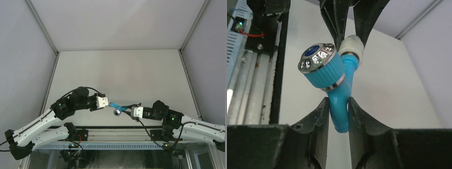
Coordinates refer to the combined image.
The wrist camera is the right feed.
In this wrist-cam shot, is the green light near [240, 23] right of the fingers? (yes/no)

no

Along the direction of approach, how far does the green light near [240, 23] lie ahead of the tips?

301 millimeters

